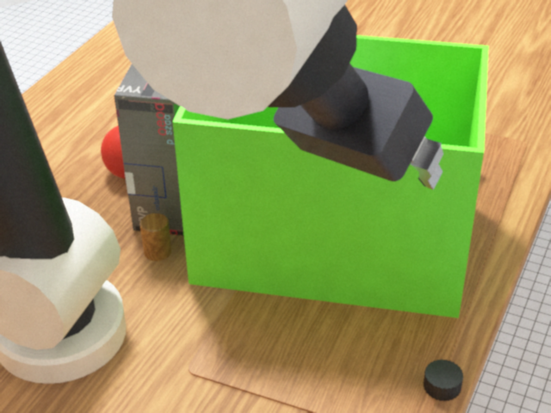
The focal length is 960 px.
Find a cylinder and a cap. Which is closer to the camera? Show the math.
Cylinder: at (156, 237), depth ≈ 108.6 cm
Cap: at (442, 379), depth ≈ 93.9 cm
Compare the depths: 93.9 < 108.6
Closer to the camera: cap
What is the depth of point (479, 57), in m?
1.046
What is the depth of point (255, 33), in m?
0.485
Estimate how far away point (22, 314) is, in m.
0.922
